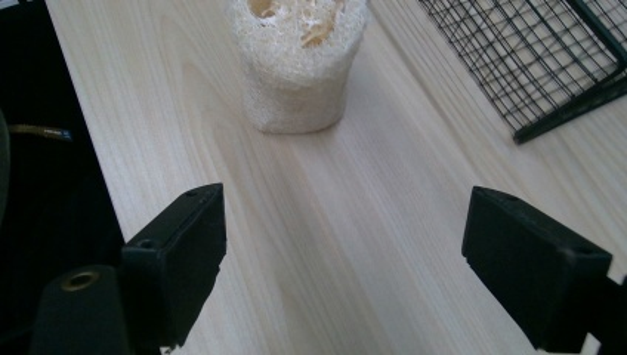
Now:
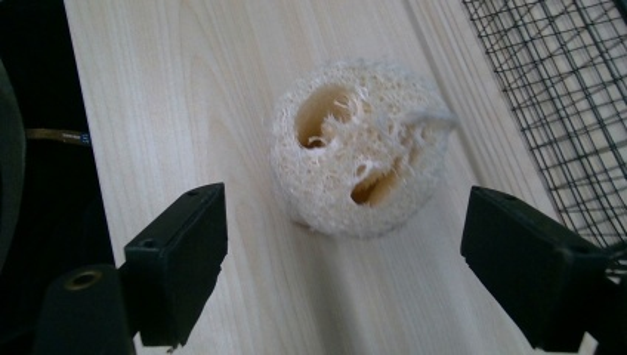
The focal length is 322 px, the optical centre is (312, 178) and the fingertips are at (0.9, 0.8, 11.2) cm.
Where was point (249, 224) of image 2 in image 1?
[227, 142]
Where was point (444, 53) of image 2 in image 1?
out of view
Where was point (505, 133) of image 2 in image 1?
[437, 48]
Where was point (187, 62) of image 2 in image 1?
[156, 21]
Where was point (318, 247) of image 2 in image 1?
[291, 151]
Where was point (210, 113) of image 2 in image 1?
[182, 59]
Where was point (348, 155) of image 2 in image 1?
[294, 17]
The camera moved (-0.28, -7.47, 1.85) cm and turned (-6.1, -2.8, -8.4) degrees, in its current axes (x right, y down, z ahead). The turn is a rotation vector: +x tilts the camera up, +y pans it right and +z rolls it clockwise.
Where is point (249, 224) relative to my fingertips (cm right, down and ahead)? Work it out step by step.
Same point in image 1: (227, 142)
Lens distortion: small
Corrected for the turn = (227, 142) rotated by (6.1, 2.8, 8.4) degrees = (251, 96)
Parallax in y = 96 − 224 = -128 px
Pixels from centre = 96 − 178 = -82 px
Depth = (focal length × move down − pixels from centre × move ahead) / parallax = (322 × (-7.47) − (-82) × 1.85) / (-128) = (-2405.34 − (-151.7)) / (-128) = -2253.64 / (-128) = 17.6 cm
Right of the camera = (x − centre x) × depth / focal length = (249 − 312) × 17.6 / 322 = -3.4 cm
Down from the camera = (y − centre y) × depth / focal length = (224 − 178) × 17.6 / 322 = 2.5 cm
From the fingertips = (right, down, depth) − fingertips = (-3.4, 2.5, 17.6) − (0.9, 0.8, 11.2) = (-4.3, 1.7, 6.4) cm
Between the fingers? no
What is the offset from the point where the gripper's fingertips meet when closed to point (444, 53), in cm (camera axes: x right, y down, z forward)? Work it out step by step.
Same point in image 1: out of view, so can't triangulate
Estimated depth ≈ 20.3 cm
Right of the camera = (x − centre x) × depth / focal length = (444 − 312) × 20.3 / 322 = 8.3 cm
Down from the camera = (y − centre y) × depth / focal length = (53 − 178) × 20.3 / 322 = -7.9 cm
From the fingertips = (right, down, depth) − fingertips = (8.3, -7.9, 20.3) − (0.9, 0.8, 11.2) = (7.4, -8.7, 9.1) cm
Between the fingers? no
